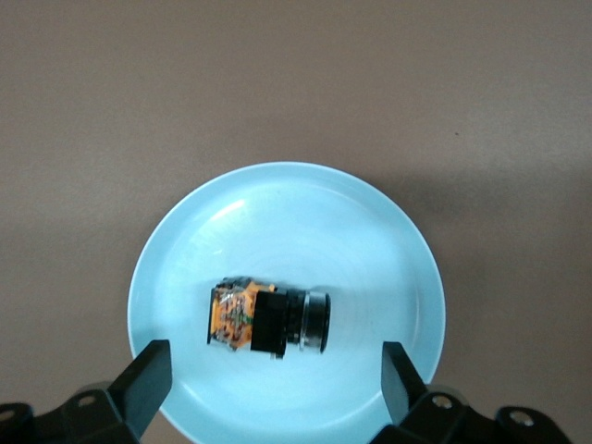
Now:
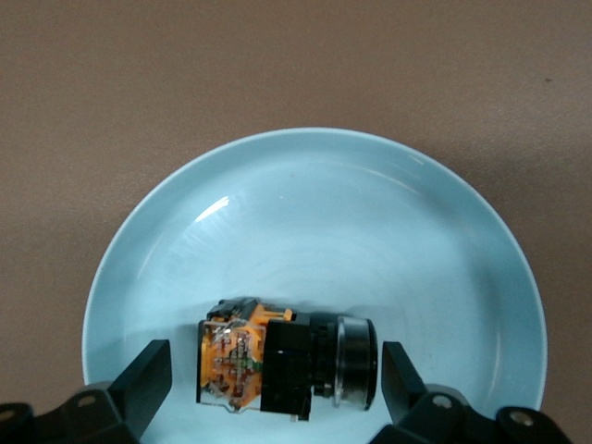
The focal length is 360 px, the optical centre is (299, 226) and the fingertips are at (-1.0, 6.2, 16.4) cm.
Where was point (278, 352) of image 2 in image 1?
[264, 311]
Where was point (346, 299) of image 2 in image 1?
[313, 279]
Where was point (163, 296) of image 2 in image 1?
[184, 273]
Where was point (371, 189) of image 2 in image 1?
[333, 204]
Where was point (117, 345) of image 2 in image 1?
[151, 306]
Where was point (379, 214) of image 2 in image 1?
[338, 221]
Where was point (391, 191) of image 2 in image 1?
[346, 206]
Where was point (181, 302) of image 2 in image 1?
[197, 277]
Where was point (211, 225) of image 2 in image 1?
[220, 224]
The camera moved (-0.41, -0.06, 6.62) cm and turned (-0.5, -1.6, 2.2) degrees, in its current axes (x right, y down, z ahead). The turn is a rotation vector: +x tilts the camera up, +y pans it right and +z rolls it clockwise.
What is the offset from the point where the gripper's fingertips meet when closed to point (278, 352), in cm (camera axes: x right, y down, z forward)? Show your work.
Same point in image 1: (264, 311)
Lens distortion: small
With the camera's turn undone = (264, 311) rotated by (0.5, 1.6, -2.2) degrees = (277, 309)
Parallax in y = 309 - 352 = -43 px
Pixels from centre = 309 - 226 = 83 px
Depth = (focal length · move down - pixels from centre · move ahead) / parallax = (360 · (-0.06) - 83 · 6.62) / (-43) = (-21.6 - 549.46) / (-43) = -571.06 / (-43) = 13.3 cm
Right of the camera = (x - centre x) · depth / focal length = (278 - 299) · 13.3 / 360 = -0.8 cm
Down from the camera = (y - centre y) · depth / focal length = (352 - 226) · 13.3 / 360 = 4.7 cm
Offset = (right, down, depth) - fingertips = (-0.8, 4.7, 13.3) - (-1.0, 6.2, 16.4) = (0.2, -1.5, -3.1) cm
If I closed now, would that point be between the fingertips? maybe
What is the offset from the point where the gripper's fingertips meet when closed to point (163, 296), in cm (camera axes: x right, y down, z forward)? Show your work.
Same point in image 1: (184, 273)
Lens distortion: small
With the camera's turn undone = (184, 273) rotated by (0.5, 1.6, -2.2) degrees = (197, 274)
Parallax in x = 197 - 163 = 34 px
Pixels from centre = 197 - 299 = -102 px
Depth = (focal length · move right - pixels from centre · move ahead) / parallax = (360 · (-0.41) - (-102) · 6.62) / 34 = (-147.6 - (-675.24)) / 34 = 527.64 / 34 = 15.5 cm
Right of the camera = (x - centre x) · depth / focal length = (163 - 299) · 15.5 / 360 = -5.9 cm
Down from the camera = (y - centre y) · depth / focal length = (296 - 226) · 15.5 / 360 = 3.0 cm
Offset = (right, down, depth) - fingertips = (-5.9, 3.0, 15.5) - (-1.0, 6.2, 16.4) = (-4.9, -3.2, -0.9) cm
If I closed now, would that point be between the fingertips? no
